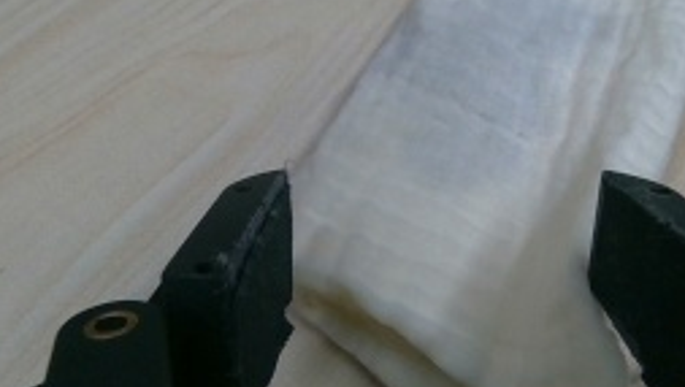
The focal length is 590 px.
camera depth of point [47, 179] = 5.8 inches.
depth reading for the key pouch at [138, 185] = Key pouch not found.
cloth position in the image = [496, 163]
